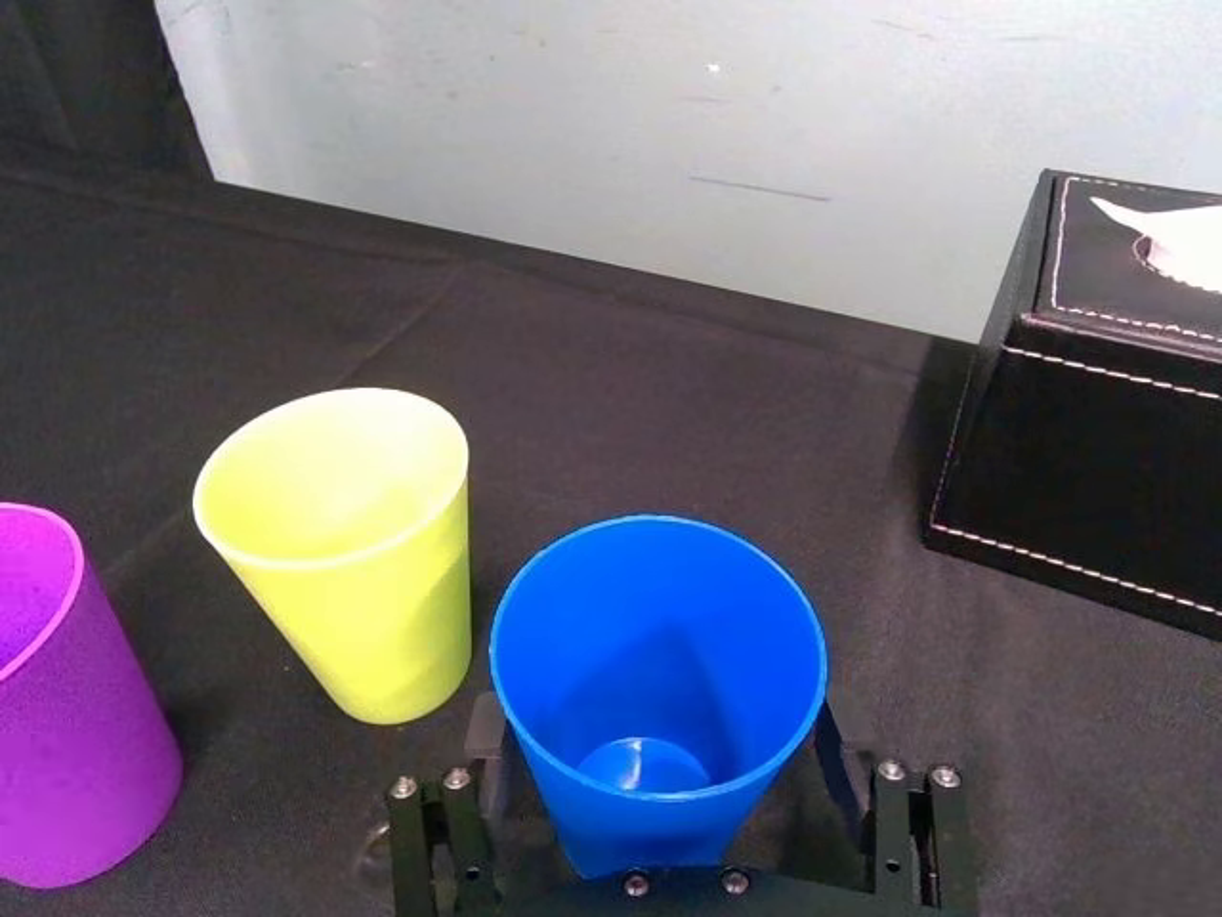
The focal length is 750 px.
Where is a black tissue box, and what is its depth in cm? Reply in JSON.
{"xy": [1098, 409], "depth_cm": 21.2}
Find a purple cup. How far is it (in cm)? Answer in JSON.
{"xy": [48, 709], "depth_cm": 14.8}
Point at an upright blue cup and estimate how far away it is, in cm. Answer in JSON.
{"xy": [659, 652], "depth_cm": 18.2}
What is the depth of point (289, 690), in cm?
22.8
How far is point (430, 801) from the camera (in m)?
0.15
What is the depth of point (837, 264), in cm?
64.1
